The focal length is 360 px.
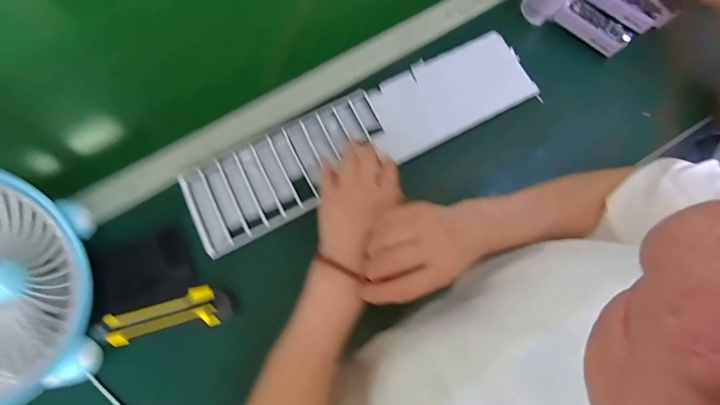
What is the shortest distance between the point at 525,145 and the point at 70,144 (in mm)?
877

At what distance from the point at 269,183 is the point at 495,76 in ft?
1.102

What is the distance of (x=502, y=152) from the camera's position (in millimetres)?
514

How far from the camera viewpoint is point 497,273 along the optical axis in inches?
13.83

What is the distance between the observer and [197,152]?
0.469m

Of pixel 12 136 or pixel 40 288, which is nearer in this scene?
pixel 40 288

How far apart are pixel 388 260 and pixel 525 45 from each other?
1.285ft

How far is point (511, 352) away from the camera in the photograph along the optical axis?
0.257 m

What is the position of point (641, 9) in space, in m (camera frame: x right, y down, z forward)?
(0.383, -0.263, 0.493)

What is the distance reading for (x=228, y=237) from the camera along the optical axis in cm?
43.6

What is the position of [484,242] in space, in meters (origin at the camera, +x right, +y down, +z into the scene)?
(0.115, 0.037, 0.336)

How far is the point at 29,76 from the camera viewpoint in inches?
26.62

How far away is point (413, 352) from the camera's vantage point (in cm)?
30.7

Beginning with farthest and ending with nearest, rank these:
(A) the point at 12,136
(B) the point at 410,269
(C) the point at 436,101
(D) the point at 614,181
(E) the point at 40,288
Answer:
(A) the point at 12,136 → (C) the point at 436,101 → (D) the point at 614,181 → (E) the point at 40,288 → (B) the point at 410,269

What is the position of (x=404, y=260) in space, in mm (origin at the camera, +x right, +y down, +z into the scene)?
(38, 50, 309)

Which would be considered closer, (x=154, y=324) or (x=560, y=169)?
(x=154, y=324)

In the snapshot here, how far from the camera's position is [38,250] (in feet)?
1.162

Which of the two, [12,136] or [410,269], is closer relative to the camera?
[410,269]

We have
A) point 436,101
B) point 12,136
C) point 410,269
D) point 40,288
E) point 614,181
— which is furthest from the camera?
point 12,136

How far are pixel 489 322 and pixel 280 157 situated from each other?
1.019ft

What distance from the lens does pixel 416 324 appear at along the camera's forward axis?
345 mm

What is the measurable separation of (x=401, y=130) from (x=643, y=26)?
14.77 inches

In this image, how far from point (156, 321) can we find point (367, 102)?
1.198 ft
